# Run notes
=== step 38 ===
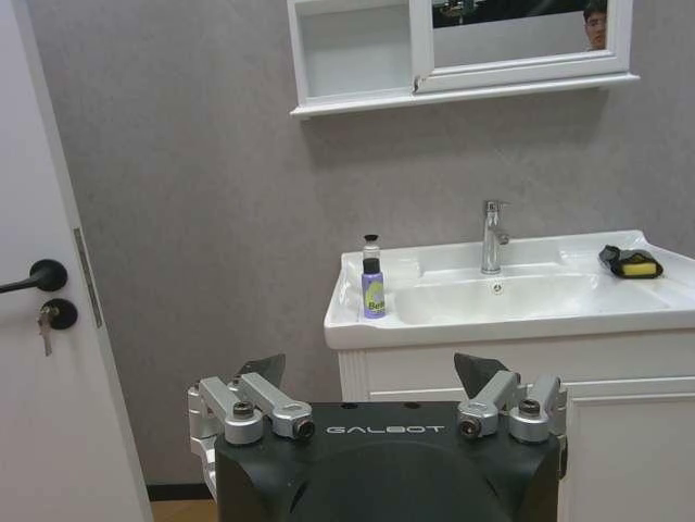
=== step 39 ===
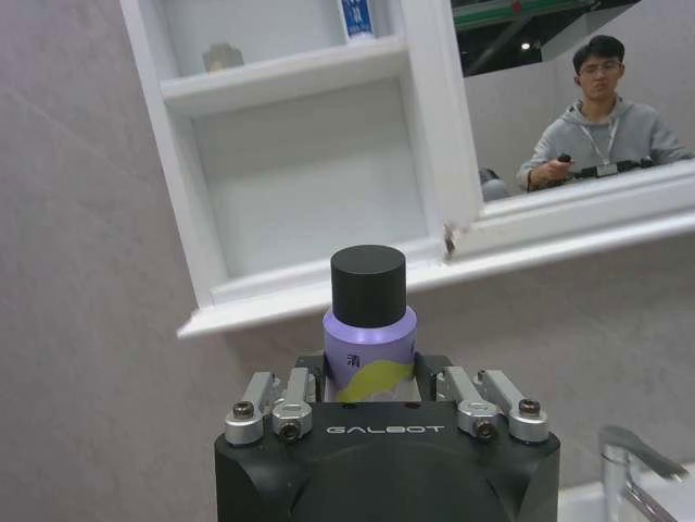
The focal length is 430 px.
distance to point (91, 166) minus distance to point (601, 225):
78 mm
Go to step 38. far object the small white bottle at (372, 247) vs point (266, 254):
point (266, 254)
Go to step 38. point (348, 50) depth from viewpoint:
1068 mm
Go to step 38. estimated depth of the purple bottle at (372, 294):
855 mm
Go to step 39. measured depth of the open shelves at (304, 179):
563 mm
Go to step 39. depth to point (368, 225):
572 mm
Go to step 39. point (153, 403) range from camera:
604 mm
